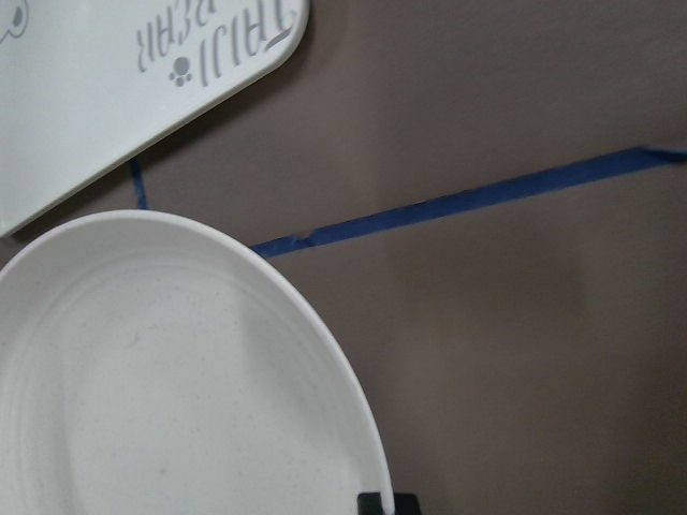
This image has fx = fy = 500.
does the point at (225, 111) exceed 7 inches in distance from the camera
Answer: Yes.
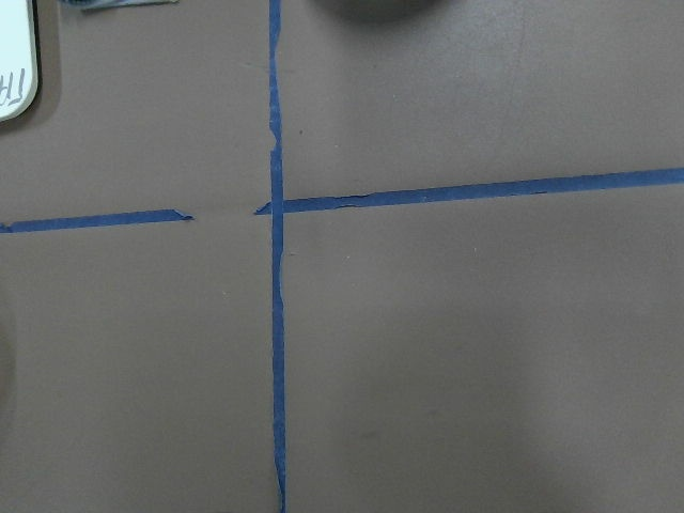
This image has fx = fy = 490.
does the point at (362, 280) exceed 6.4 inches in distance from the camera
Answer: Yes.
